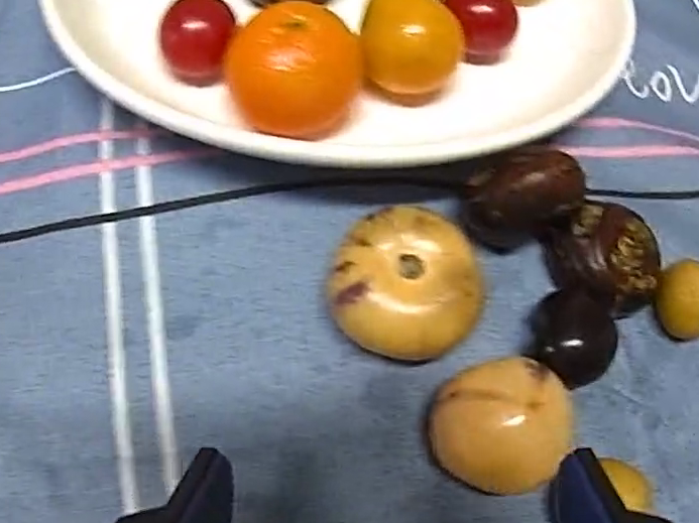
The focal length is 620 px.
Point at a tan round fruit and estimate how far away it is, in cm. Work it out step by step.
Location: (405, 278)
Edges: (334, 259), (481, 308)
Size in the image = sqrt((481 - 334)^2 + (308 - 259)^2) = 155 px
Physical size ≈ 4.4 cm
Distance = focal length * physical size / size in the image = 620 * 4.4 / 155 = 17.6 cm
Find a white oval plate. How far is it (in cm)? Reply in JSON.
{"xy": [574, 41], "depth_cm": 24.8}
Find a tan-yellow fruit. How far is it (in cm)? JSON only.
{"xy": [692, 296], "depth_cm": 19.8}
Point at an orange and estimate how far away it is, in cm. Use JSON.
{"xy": [294, 69], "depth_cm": 17.9}
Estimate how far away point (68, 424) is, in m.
0.16
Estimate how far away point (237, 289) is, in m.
0.19
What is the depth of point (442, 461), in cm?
16.9
